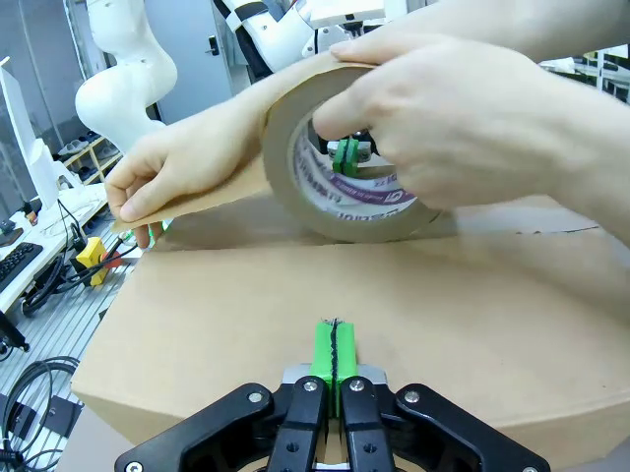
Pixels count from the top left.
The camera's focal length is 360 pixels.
Is the spot at (67, 180) more remote from the camera than the spot at (63, 15)?
Options: No | Yes
No
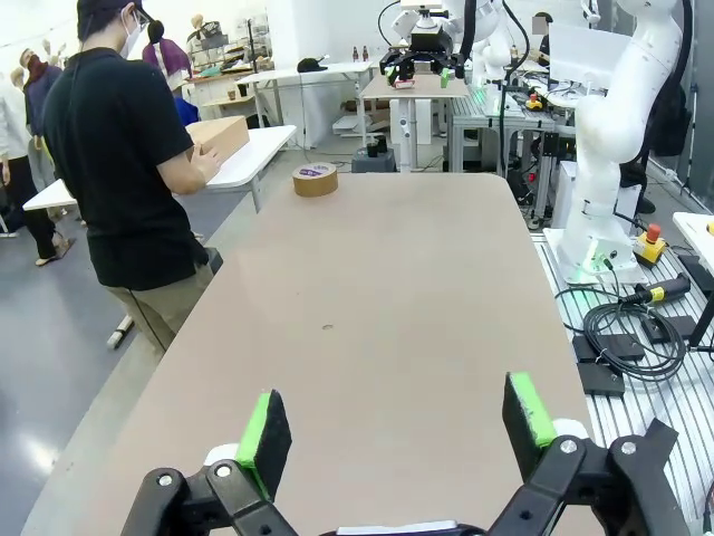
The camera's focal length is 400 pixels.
Is the spot at (669, 238) more remote from the camera than the box at (218, 137)?
Options: No | Yes
Yes
